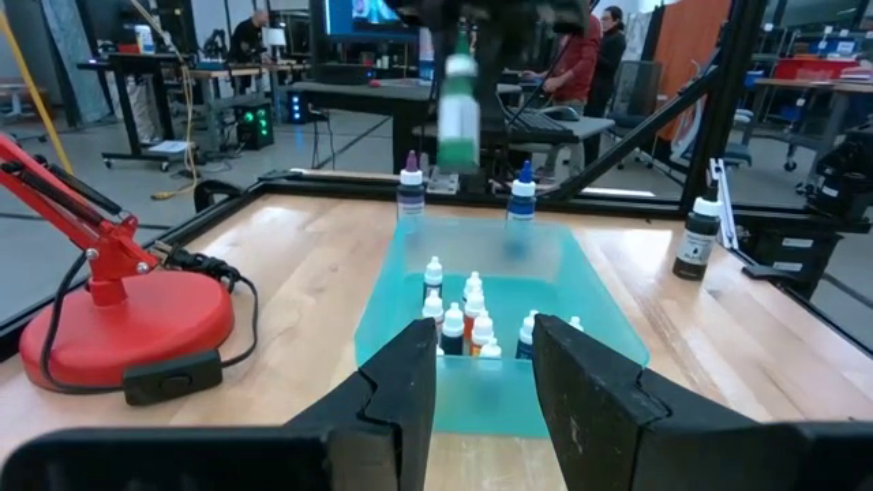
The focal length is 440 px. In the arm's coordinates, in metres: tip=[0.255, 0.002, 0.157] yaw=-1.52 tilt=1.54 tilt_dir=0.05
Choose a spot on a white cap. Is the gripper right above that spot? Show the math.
White cap: at (453, 325)
Going straight down, the gripper lands: below the image
Offset right in the image ≈ 0.007 m
Offset up in the image ≈ 0.214 m
Image right, in the arm's axes = (cos(yaw), sin(yaw)) = (cos(-1.52), sin(-1.52)) = (0.051, -0.999)
Image up, in the arm's axes = (-sin(yaw), cos(yaw)) = (0.999, 0.051)
Move = offset right × image right + offset up × image up = 0.007 × (0.051, -0.999) + 0.214 × (0.999, 0.051) = (0.214, 0.004) m
Target = tip + move = (0.255, 0.002) + (0.214, 0.004) = (0.469, 0.006) m
Distance to move = √(0.214² + 0.004²) = 0.214 m
Lined up (within 0.02 m)? 0.214 ≥ 0.02, so no
